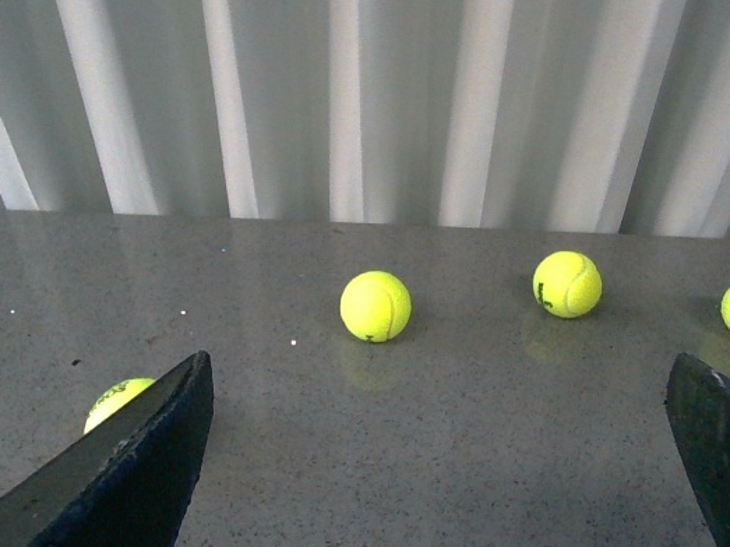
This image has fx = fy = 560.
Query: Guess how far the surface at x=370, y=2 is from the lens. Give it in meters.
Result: 0.588 m
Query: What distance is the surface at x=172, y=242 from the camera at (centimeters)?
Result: 69.4 cm
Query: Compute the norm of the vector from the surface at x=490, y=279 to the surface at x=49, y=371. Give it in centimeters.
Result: 45.4 cm
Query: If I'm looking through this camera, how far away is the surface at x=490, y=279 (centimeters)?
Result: 64.4 cm
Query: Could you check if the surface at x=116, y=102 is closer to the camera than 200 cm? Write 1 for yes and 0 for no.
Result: 1
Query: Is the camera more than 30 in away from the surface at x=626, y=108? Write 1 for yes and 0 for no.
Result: 0
